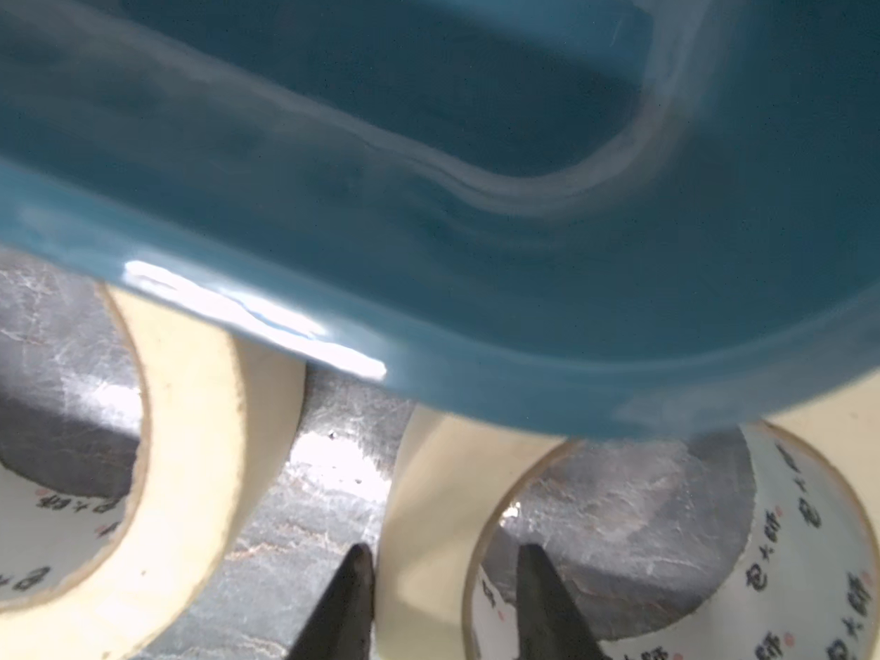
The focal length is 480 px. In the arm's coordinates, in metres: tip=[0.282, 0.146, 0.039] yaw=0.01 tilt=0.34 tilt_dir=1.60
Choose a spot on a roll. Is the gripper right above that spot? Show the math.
Roll: pixel (822, 643)
Going straight down, the gripper lands at: (442, 573)
Offset right in the image ≈ 0.081 m
Offset up in the image ≈ -0.017 m
Image right, in the arm's axes = (cos(yaw), sin(yaw)) = (cos(0.01), sin(0.01)) = (1.000, 0.010)
Image up, in the arm's axes = (-sin(yaw), cos(yaw)) = (-0.010, 1.000)
Move = offset right * image right + offset up * image up = 0.081 * (1.000, 0.010) + (-0.017) * (-0.010, 1.000) = (0.081, -0.016) m
New position = tip + move = (0.282, 0.146) + (0.081, -0.016) = (0.363, 0.130) m
Distance to move = sqrt(0.081^2 + (-0.016)^2) = 0.083 m
Lined up (within 0.02 m)? 0.083 >= 0.02, so no
